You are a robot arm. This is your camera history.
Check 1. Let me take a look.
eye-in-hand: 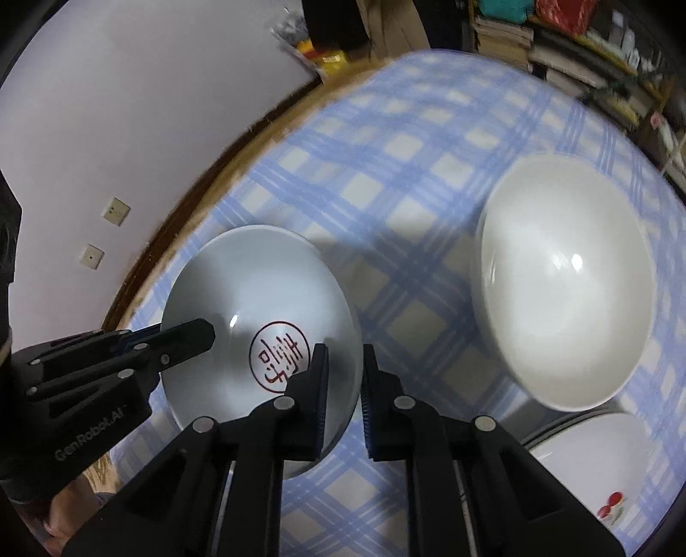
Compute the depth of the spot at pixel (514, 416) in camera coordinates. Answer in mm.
~128 millimeters.
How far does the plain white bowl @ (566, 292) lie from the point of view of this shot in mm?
~136 millimeters.
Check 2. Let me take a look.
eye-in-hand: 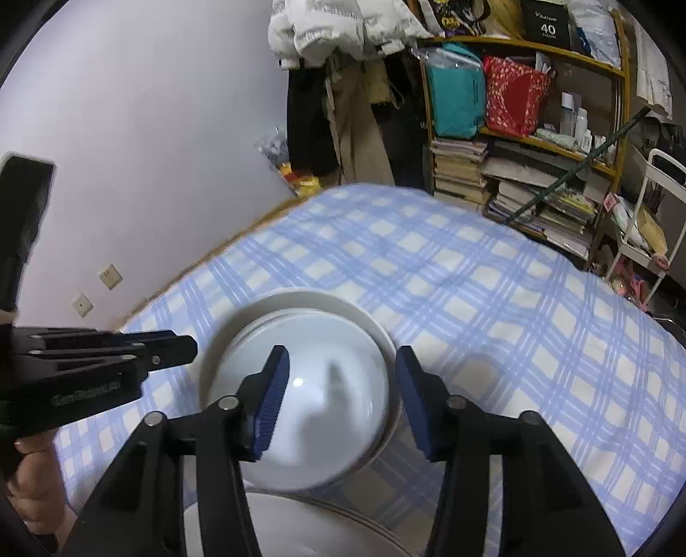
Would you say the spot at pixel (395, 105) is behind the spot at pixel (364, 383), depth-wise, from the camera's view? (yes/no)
Yes.
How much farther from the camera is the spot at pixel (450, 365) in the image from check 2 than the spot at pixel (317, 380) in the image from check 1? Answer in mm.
101 millimeters.
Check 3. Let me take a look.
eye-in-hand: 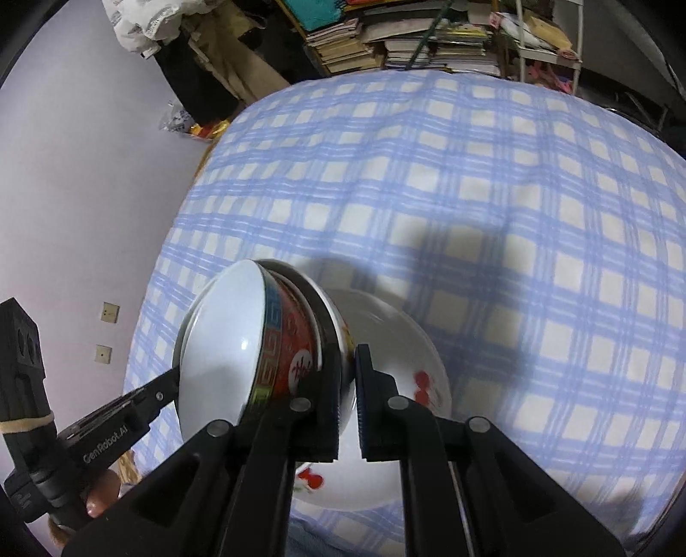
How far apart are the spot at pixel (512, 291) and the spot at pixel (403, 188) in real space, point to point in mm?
~137 millimeters.
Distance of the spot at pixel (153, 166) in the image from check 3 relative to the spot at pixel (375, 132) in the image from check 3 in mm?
~1071 millimeters.
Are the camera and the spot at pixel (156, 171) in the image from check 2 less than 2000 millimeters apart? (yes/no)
Yes.
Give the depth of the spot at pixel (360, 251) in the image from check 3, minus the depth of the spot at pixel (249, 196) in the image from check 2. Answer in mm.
-839 millimeters.
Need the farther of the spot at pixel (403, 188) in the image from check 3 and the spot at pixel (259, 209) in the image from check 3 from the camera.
The spot at pixel (259, 209) in the image from check 3.
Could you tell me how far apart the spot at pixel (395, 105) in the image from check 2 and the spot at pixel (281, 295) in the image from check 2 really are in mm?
~963 millimeters.
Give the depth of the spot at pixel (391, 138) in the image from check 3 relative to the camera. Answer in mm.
~261 millimeters.
